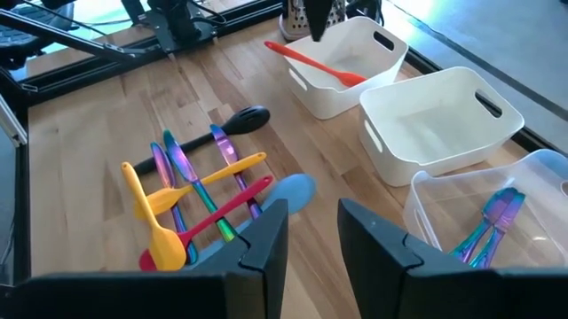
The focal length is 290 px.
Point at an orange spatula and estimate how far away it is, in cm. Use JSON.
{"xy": [312, 61], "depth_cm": 50.0}
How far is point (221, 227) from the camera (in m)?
0.39
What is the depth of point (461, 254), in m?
0.29
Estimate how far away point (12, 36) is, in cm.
67.6
